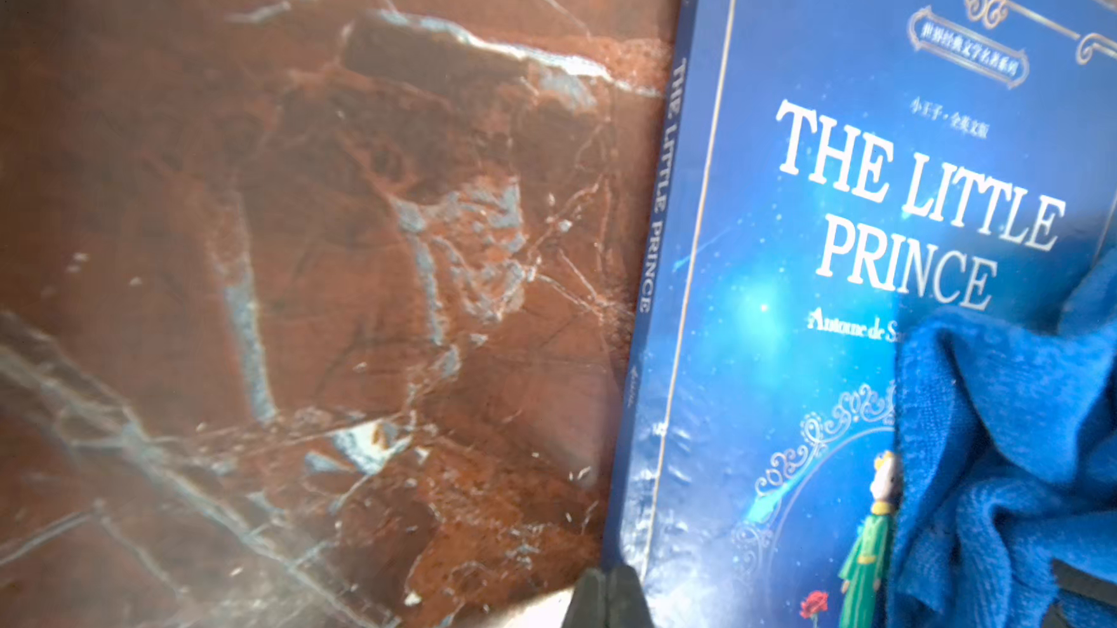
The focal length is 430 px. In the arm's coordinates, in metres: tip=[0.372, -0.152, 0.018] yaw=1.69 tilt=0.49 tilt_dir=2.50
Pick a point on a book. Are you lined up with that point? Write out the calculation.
Book: pixel (912, 122)
Where the gripper would land: (595, 565)
Offset right in the image ≈ 0.086 m
Offset up in the image ≈ 0.103 m
Image right, in the arm's axes = (cos(yaw), sin(yaw)) = (cos(1.69), sin(1.69)) = (-0.119, 0.993)
Image up, in the arm's axes = (-sin(yaw), cos(yaw)) = (-0.993, -0.119)
Move = offset right * image right + offset up * image up = 0.086 * (-0.119, 0.993) + 0.103 * (-0.993, -0.119) = (-0.113, 0.073) m
Goal = tip + move = (0.372, -0.152) + (-0.113, 0.073) = (0.259, -0.079) m
Distance to move = sqrt((-0.113)^2 + 0.073^2) = 0.135 m
Lined up (within 0.02 m)? 0.135 >= 0.02, so no
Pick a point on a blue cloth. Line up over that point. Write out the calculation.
Blue cloth: pixel (1060, 432)
Where the gripper would land: (595, 565)
Offset right in the image ≈ 0.115 m
Offset up in the image ≈ 0.028 m
Image right, in the arm's axes = (cos(yaw), sin(yaw)) = (cos(1.69), sin(1.69)) = (-0.119, 0.993)
Image up, in the arm's axes = (-sin(yaw), cos(yaw)) = (-0.993, -0.119)
Move = offset right * image right + offset up * image up = 0.115 * (-0.119, 0.993) + 0.028 * (-0.993, -0.119) = (-0.041, 0.111) m
Goal = tip + move = (0.372, -0.152) + (-0.041, 0.111) = (0.331, -0.041) m
Distance to move = sqrt((-0.041)^2 + 0.111^2) = 0.118 m
Already lined up (within 0.02 m)? 0.118 >= 0.02, so no
